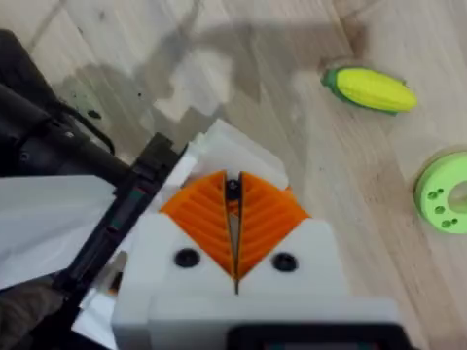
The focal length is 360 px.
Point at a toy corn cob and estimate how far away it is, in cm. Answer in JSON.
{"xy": [371, 87], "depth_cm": 33.0}
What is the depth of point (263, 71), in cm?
35.7
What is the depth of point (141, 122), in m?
0.378
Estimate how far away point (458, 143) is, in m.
0.372
